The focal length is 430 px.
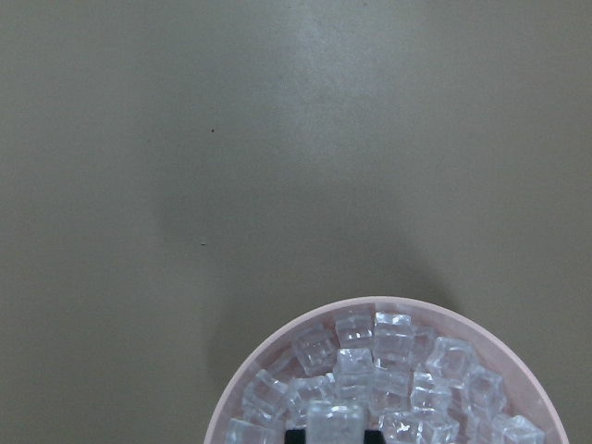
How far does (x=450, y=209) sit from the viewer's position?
347 millimetres

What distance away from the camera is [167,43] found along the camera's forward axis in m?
0.375

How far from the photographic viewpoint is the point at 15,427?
329mm

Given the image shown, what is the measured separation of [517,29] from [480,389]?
30.1 cm

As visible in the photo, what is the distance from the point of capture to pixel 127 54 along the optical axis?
375 millimetres

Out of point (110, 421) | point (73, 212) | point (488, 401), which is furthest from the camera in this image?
point (73, 212)

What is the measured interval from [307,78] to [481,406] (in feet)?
0.913

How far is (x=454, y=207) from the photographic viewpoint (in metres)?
0.347

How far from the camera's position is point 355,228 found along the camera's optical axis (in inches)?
13.63

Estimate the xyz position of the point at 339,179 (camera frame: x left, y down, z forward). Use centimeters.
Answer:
(-3.5, -3.4, 35.2)

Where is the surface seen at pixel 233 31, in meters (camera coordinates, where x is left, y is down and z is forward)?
(0.056, -0.166, 0.375)

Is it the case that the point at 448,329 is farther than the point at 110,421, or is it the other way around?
the point at 110,421

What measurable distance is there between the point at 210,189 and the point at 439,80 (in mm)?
214

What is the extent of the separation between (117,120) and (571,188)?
38.1cm

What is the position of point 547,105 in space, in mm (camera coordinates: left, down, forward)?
(-209, -96, 357)

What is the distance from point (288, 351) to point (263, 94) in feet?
0.695

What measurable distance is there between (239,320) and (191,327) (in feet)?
0.123

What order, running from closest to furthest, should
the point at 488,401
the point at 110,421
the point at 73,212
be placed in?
1. the point at 488,401
2. the point at 110,421
3. the point at 73,212

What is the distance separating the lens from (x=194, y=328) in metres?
0.337

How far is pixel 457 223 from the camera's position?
1.131 feet

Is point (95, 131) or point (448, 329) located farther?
point (95, 131)

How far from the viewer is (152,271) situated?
345 millimetres

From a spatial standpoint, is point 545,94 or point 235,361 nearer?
point 235,361
